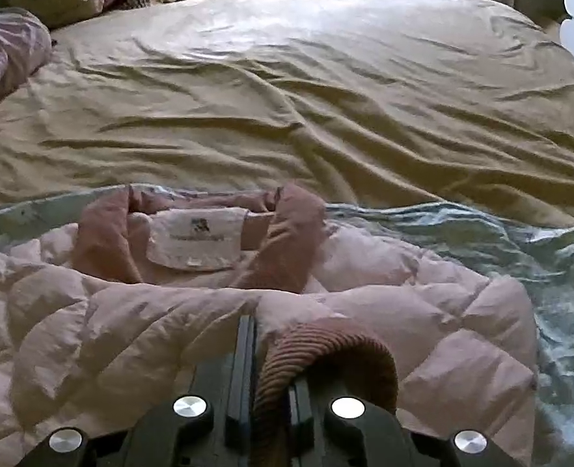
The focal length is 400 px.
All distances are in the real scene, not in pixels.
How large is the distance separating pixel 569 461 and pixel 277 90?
1.951 ft

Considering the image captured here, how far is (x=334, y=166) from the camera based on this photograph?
45.2cm

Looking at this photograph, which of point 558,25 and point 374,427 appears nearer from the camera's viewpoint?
point 374,427

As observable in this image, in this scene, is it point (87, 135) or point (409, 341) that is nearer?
point (409, 341)

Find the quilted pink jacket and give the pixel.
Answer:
[153,342]

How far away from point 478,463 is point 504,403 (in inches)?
6.95

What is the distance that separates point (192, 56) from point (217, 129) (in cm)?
35.3

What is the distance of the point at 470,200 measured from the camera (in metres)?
0.391

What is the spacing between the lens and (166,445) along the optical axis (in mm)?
60

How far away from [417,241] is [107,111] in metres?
0.583

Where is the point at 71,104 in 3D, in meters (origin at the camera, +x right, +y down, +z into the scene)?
(-0.445, -0.268, 0.711)

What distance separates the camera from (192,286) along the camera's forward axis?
331mm

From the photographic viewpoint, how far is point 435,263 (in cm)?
31.3

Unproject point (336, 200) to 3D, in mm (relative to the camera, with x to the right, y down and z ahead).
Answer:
(52, -34, 417)

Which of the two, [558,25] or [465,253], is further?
[558,25]

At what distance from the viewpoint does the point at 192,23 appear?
105.3 centimetres

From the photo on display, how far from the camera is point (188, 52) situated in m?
0.818

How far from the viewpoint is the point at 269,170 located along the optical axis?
0.466 m
